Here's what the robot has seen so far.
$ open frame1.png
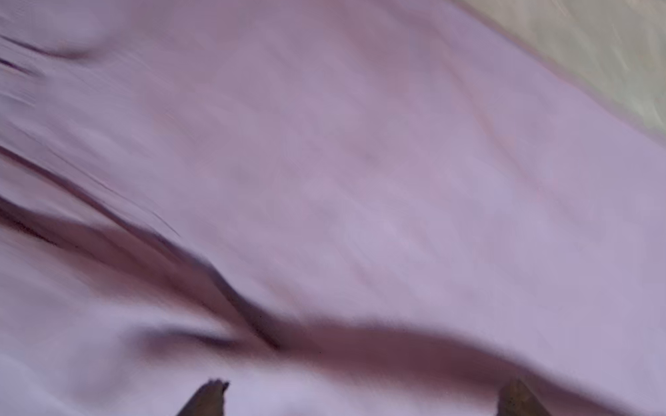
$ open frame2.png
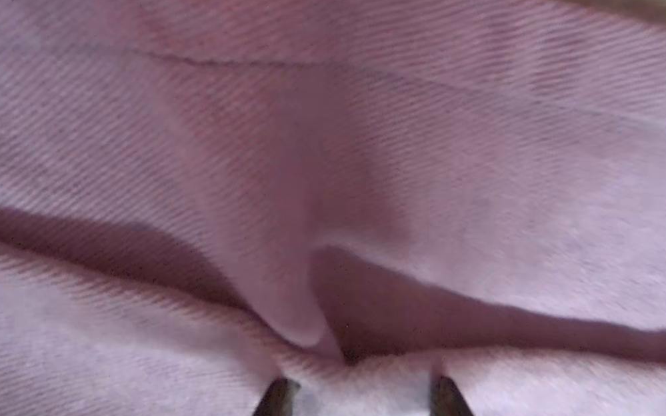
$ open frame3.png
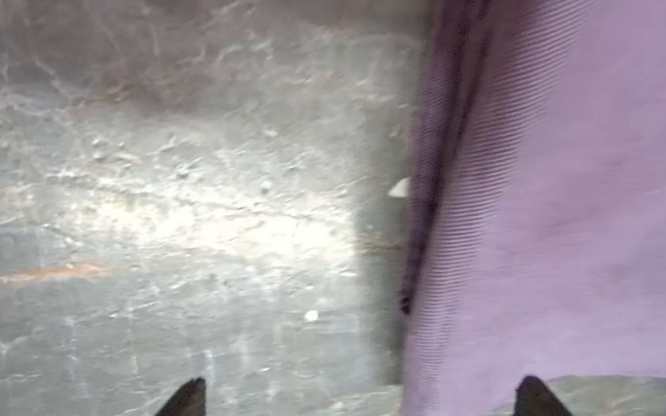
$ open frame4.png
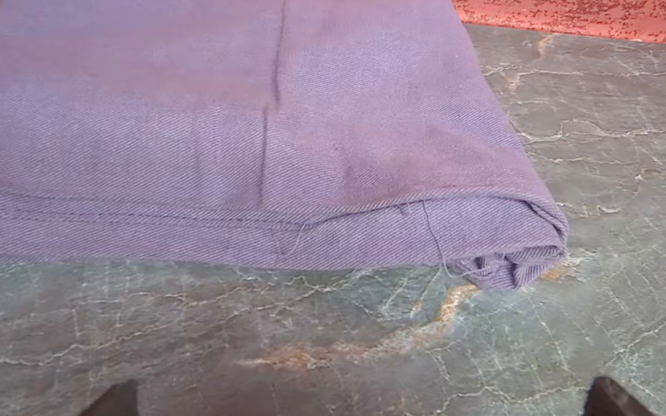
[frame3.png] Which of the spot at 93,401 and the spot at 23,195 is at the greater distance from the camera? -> spot at 93,401
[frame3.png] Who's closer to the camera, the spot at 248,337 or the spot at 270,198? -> spot at 270,198
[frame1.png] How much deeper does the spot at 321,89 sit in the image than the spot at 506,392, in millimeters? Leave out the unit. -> 156
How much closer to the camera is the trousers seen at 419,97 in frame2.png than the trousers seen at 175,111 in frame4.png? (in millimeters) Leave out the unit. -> 145
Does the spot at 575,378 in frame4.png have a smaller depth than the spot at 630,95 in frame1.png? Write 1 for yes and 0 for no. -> 1
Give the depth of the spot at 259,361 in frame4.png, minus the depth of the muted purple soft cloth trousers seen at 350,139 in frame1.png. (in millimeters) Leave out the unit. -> -49
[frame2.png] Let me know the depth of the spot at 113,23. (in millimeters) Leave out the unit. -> 80
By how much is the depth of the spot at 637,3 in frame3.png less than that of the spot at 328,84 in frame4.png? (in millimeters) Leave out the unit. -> 150
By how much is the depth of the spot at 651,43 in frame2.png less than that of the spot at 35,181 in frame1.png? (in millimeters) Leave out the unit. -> 149
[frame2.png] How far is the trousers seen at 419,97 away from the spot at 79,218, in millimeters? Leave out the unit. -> 73
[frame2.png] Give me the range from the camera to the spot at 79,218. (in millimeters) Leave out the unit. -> 96
